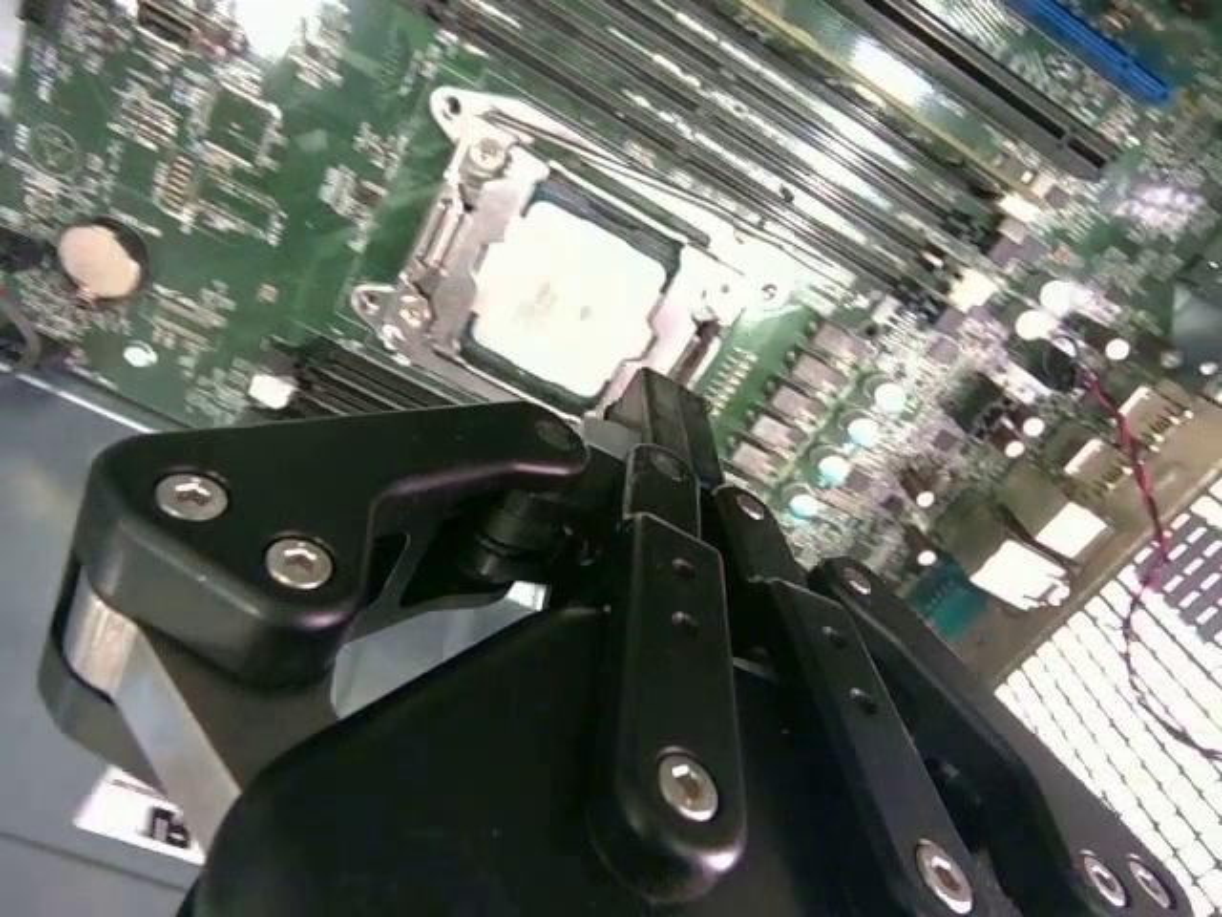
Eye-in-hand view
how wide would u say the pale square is Just about 0.049 m.
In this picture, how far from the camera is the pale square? The depth is 0.202 m.
